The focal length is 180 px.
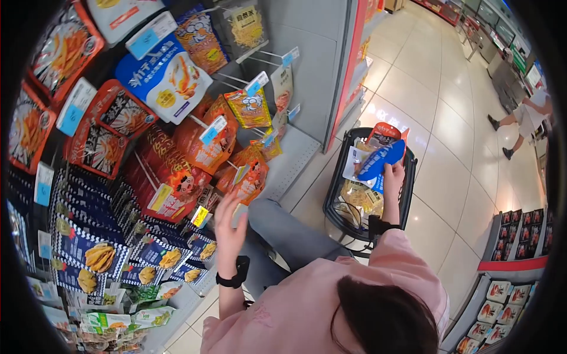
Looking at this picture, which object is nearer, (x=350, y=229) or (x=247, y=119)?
(x=350, y=229)

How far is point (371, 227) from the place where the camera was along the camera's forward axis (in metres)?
0.439

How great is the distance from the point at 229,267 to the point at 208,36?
0.592 m

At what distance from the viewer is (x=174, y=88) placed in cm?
36.8

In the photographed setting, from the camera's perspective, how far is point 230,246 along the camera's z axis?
33.3 centimetres

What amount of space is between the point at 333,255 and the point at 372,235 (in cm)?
14.1

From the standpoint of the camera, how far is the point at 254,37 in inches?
18.28

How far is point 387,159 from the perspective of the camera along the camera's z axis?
0.437m

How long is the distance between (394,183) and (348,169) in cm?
32.5

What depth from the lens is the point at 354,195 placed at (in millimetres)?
712

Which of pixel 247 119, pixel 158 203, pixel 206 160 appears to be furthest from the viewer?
pixel 247 119

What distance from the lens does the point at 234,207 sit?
1.181ft

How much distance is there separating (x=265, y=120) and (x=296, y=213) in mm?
593

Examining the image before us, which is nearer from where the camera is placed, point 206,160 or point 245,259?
point 245,259

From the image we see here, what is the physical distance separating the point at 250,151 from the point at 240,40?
1.596 ft

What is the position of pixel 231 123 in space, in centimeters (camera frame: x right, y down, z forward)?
(-20.0, -19.0, 66.8)

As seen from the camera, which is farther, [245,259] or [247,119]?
[247,119]

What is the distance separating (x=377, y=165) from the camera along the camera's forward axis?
45.1 cm

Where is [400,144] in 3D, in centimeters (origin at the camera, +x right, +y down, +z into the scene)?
(31.9, -7.6, 41.6)

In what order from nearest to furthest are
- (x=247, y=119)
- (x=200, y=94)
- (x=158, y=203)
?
1. (x=158, y=203)
2. (x=200, y=94)
3. (x=247, y=119)

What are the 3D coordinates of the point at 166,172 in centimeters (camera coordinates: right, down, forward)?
(-36.6, 0.2, 48.4)

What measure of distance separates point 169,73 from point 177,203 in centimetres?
43.0

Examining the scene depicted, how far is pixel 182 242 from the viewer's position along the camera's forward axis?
588 millimetres
